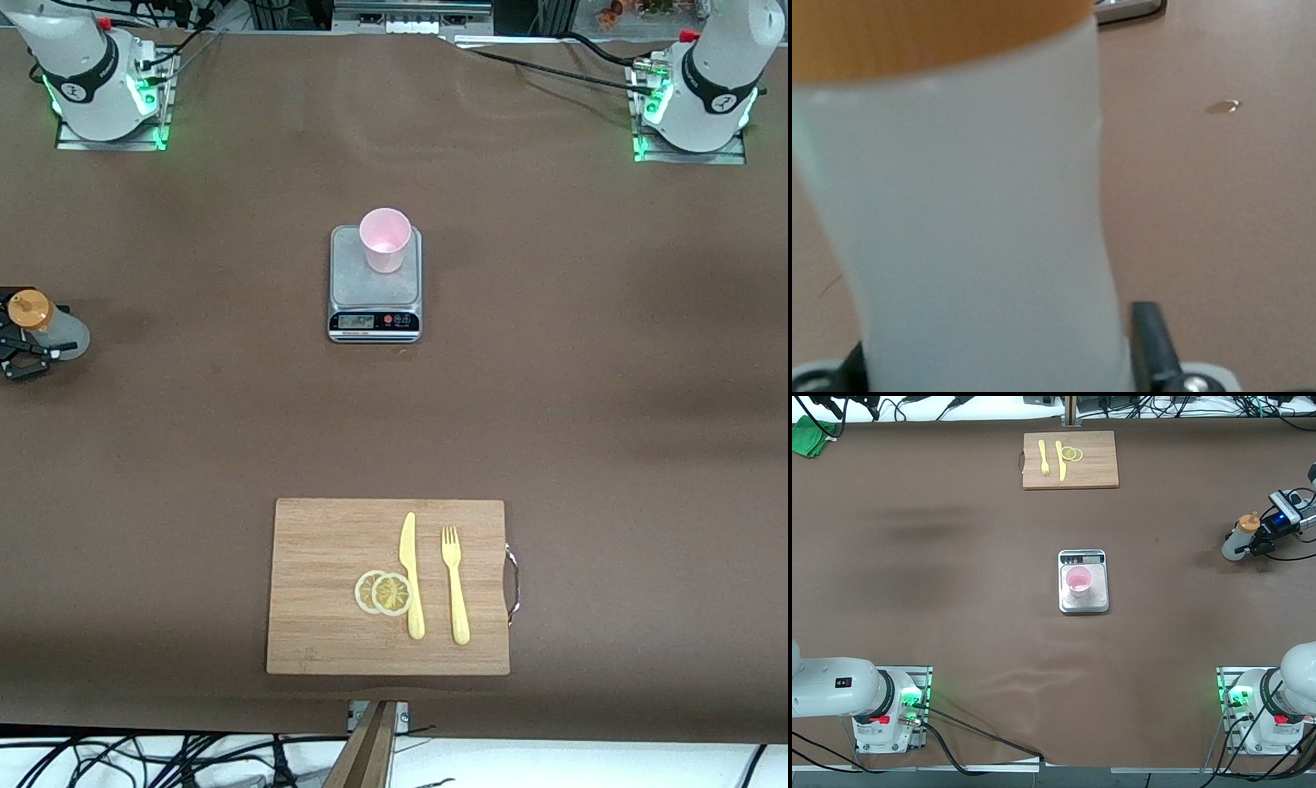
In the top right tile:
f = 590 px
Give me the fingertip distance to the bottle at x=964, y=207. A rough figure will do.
8 cm
